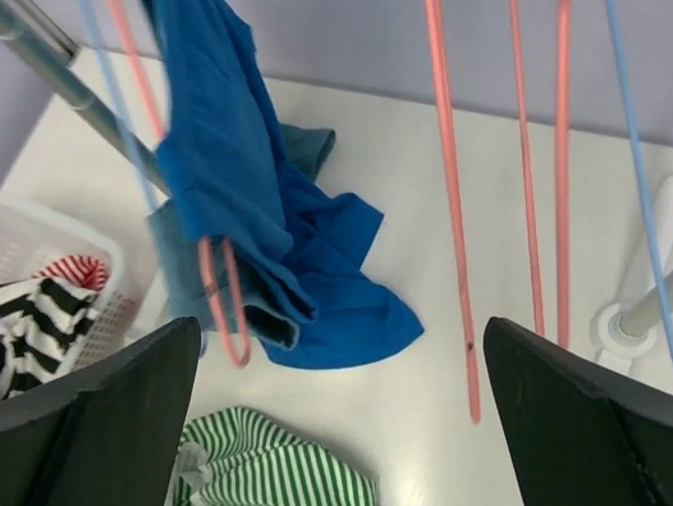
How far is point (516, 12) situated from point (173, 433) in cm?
48.3

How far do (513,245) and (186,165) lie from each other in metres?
0.424

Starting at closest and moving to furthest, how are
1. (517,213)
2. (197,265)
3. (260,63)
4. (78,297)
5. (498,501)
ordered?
1. (197,265)
2. (498,501)
3. (78,297)
4. (517,213)
5. (260,63)

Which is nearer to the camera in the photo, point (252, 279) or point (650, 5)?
point (252, 279)

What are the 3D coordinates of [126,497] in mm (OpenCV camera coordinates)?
(-42, 49, 99)

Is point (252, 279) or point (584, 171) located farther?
point (584, 171)

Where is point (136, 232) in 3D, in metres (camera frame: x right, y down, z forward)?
(-0.274, -0.028, 0.690)

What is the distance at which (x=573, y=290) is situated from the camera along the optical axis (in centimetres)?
54.0

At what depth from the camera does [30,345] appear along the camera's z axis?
1.777ft

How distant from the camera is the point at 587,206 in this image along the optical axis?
0.569 m

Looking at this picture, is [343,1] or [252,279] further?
[343,1]

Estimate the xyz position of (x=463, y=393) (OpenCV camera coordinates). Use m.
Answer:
(0.136, 0.150, 0.527)

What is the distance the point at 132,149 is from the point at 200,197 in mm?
287

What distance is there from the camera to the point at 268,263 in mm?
367

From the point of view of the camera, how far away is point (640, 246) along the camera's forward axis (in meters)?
0.539

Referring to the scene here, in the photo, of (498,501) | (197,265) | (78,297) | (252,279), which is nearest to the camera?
(197,265)

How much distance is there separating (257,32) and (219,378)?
43.7 centimetres

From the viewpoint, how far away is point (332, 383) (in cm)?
56.1

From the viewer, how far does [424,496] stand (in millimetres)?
501

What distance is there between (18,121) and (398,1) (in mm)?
659

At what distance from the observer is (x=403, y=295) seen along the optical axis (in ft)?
1.900

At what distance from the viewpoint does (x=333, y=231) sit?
613 millimetres

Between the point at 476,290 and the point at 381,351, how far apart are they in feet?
0.419
